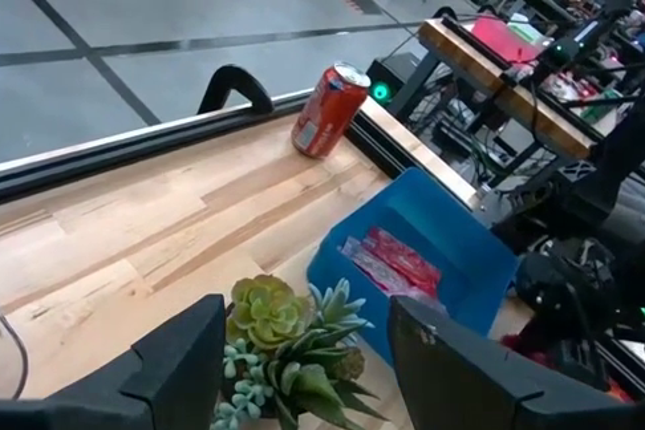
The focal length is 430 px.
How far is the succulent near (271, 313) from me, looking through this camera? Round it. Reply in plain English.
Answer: From where the picture was taken, the succulent near (271, 313) is about 0.32 meters away.
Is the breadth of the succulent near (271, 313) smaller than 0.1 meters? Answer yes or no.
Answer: Yes
